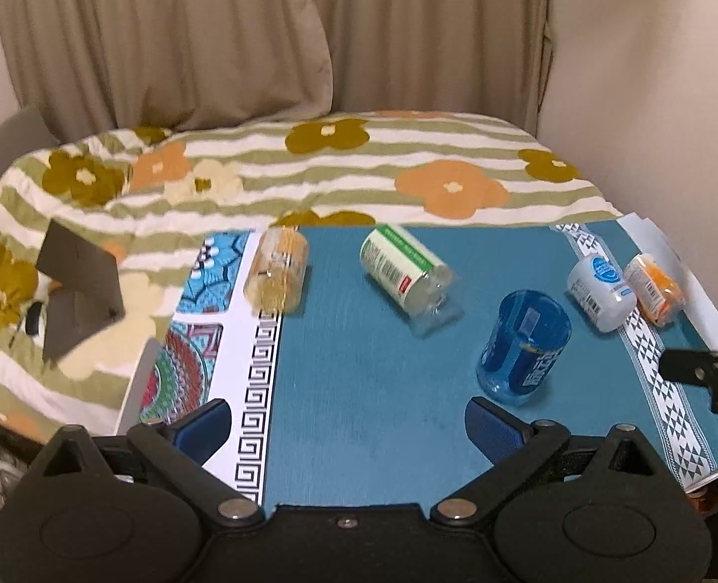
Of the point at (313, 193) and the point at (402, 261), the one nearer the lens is the point at (402, 261).
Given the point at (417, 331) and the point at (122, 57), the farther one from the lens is the point at (122, 57).
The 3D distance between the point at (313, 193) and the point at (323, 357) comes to 64.1 cm.
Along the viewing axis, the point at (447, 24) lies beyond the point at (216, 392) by 81.6 cm.
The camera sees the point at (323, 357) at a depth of 35.2 cm.
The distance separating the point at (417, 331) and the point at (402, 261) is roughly 7.2 cm.
